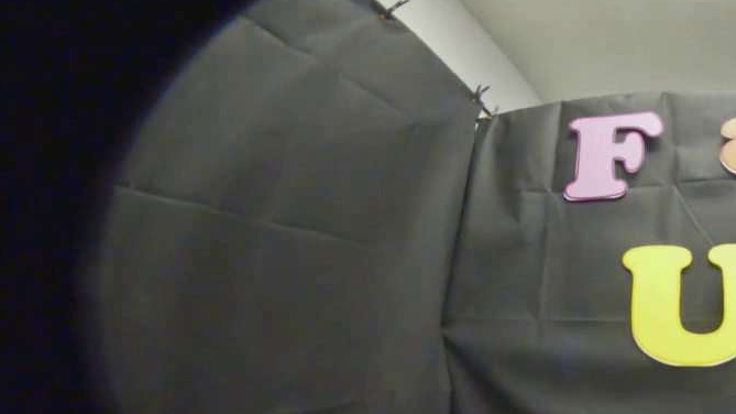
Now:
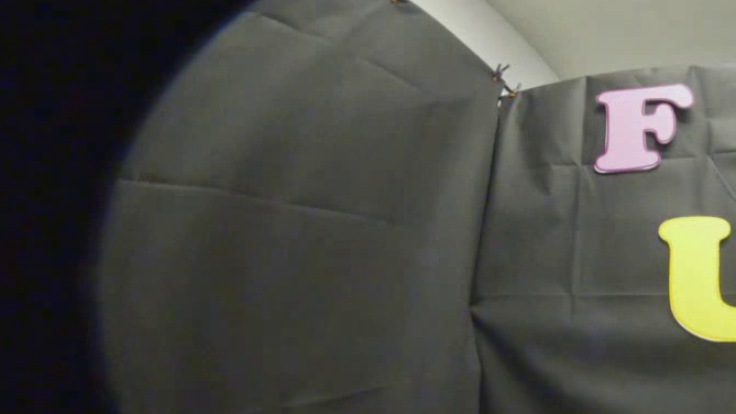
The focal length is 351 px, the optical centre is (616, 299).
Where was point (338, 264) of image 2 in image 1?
[318, 284]
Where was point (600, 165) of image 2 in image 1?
[569, 193]
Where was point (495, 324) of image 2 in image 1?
[465, 345]
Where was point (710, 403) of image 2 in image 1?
out of view
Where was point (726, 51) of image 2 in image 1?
[703, 75]
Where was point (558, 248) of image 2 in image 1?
[526, 273]
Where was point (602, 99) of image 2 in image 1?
[575, 126]
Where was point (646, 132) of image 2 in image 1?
[615, 161]
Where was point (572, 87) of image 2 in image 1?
[547, 112]
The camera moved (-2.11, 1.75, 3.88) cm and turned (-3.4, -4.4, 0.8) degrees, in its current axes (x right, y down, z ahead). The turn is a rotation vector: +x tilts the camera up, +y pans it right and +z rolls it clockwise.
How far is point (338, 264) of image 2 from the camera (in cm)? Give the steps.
In image 1: (318, 284)
Lens distortion: too large to triangulate
Depth ≈ 52.5 cm
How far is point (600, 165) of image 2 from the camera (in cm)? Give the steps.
In image 1: (569, 193)
Lens distortion: too large to triangulate
Depth ≈ 93.1 cm
